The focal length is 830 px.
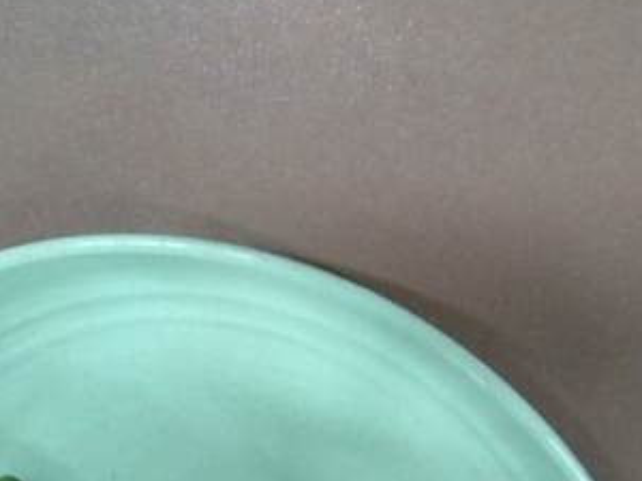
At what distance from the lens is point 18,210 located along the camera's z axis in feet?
0.596

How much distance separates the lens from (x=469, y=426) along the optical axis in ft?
0.520

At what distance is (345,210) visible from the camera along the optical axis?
0.169 metres

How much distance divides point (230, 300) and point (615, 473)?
0.086m

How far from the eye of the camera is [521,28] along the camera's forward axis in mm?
159

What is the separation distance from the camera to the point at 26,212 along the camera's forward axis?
0.181 metres

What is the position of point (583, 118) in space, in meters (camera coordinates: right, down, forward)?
(0.050, -0.023, 0.158)

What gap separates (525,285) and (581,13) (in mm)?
52

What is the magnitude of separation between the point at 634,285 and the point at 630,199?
0.055 feet

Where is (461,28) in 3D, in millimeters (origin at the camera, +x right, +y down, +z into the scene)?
(27, -40, 161)

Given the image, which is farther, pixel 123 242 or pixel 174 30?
pixel 174 30

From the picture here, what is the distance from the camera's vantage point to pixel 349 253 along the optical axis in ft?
0.555

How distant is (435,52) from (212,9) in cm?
4.5

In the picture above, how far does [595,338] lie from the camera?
0.162 metres

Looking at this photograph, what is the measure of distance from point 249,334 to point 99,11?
0.235ft

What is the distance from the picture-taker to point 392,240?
0.167 meters

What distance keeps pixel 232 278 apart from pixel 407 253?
0.119 ft

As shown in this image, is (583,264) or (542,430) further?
(583,264)

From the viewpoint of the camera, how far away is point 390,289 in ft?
0.553

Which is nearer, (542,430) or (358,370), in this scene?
(542,430)

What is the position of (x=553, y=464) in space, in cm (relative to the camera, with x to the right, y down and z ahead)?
(4.1, 3.9, 14.0)
